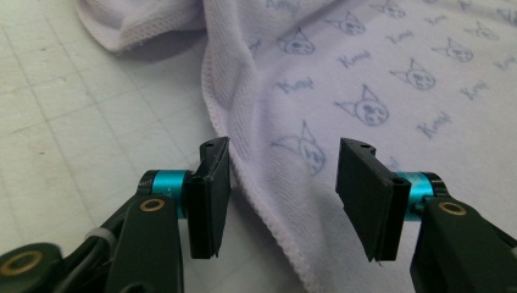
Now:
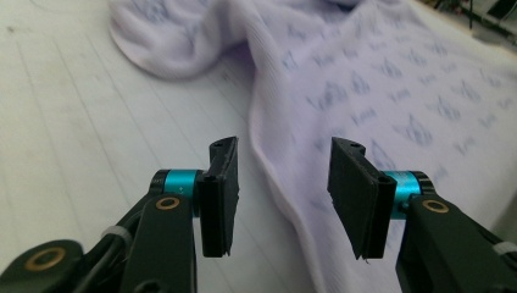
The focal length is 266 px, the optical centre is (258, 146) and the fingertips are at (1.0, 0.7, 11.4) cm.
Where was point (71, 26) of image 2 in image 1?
[27, 9]
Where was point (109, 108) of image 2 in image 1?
[80, 120]
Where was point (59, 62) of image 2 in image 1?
[11, 61]
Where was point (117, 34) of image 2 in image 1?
[87, 17]
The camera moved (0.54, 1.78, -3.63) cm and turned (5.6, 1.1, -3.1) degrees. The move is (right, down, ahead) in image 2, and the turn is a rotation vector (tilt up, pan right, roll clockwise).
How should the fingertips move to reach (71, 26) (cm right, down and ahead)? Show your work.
Match in image 1: (27, 9)
Lens distortion: small
Without the rotation = (27, 9) rotated by (-5.6, -1.1, 3.1) degrees = (36, 27)
Disparity in x = 36 - 71 = -35 px
Pixels from centre = 36 - 258 = -222 px
Depth = (focal length * move right - pixels from centre * move ahead) / disparity = (266 * 0.54 - (-222) * (-3.63)) / (-35) = (143.64 - 805.86) / (-35) = -662.22 / (-35) = 18.9 cm
Right of the camera ≈ -13.5 cm
Down from the camera ≈ -8.7 cm
From the fingertips = (right, down, depth) - fingertips = (-13.5, -8.7, 18.9) - (1.0, 0.7, 11.4) = (-14.5, -9.4, 7.5) cm
Between the fingers? no
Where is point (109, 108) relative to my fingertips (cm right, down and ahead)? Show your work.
Match in image 1: (80, 120)
Lens distortion: small
Without the rotation = (80, 120) rotated by (-5.6, -1.1, 3.1) degrees = (75, 136)
Disparity in x = 75 - 109 = -34 px
Pixels from centre = 75 - 258 = -183 px
Depth = (focal length * move right - pixels from centre * move ahead) / disparity = (266 * 0.54 - (-183) * (-3.63)) / (-34) = (143.64 - 664.29) / (-34) = -520.65 / (-34) = 15.3 cm
Right of the camera = (x - centre x) * depth / focal length = (109 - 258) * 15.3 / 266 = -8.6 cm
Down from the camera = (y - centre y) * depth / focal length = (108 - 146) * 15.3 / 266 = -2.2 cm
From the fingertips = (right, down, depth) - fingertips = (-8.6, -2.2, 15.3) - (1.0, 0.7, 11.4) = (-9.6, -2.9, 3.9) cm
Between the fingers? no
